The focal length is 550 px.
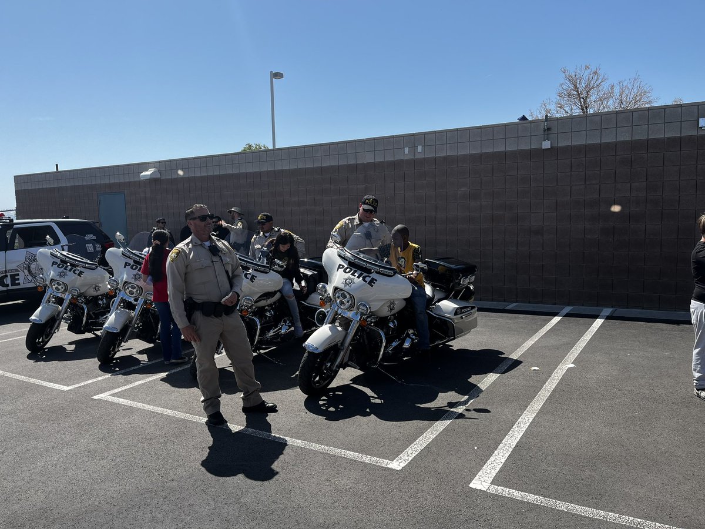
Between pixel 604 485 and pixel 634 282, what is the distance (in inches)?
273

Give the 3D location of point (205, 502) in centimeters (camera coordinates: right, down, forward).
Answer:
(-96, 154, 354)

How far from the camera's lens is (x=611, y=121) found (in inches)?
378

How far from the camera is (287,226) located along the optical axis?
13672 millimetres

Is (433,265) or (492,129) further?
(492,129)

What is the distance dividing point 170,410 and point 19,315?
24.6 feet

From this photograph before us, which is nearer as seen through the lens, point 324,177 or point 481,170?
point 481,170

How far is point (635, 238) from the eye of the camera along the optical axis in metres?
9.53

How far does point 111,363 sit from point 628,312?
8212 mm

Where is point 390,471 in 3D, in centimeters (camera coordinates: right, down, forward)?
(27, 148, 390)

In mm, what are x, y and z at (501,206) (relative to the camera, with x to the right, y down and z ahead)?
(2916, -1133, 10672)

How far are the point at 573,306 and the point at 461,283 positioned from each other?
12.7 feet

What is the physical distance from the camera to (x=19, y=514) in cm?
346

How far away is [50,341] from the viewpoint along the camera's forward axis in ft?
27.7

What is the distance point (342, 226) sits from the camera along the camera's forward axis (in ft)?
22.7

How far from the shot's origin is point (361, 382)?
601 centimetres

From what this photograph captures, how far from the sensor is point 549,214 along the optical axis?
33.5 ft

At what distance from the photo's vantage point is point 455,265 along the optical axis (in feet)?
24.1

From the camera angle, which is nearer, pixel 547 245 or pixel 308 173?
pixel 547 245

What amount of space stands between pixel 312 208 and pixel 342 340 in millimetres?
8042

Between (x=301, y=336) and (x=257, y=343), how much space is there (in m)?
0.66

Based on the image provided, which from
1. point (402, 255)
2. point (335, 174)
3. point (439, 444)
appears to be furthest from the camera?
point (335, 174)

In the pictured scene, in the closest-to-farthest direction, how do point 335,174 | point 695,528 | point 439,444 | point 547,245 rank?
1. point 695,528
2. point 439,444
3. point 547,245
4. point 335,174
